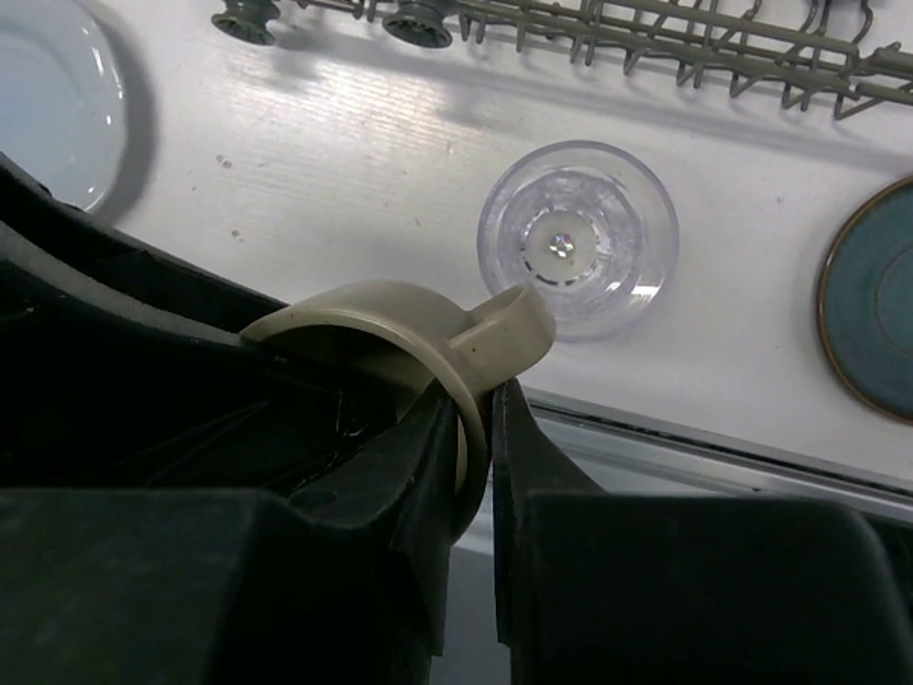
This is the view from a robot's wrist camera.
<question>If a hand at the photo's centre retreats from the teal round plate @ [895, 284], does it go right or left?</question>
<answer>Left</answer>
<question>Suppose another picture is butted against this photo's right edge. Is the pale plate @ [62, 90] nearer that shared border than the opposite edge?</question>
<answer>No</answer>
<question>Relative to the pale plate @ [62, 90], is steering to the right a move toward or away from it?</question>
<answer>Away from</answer>
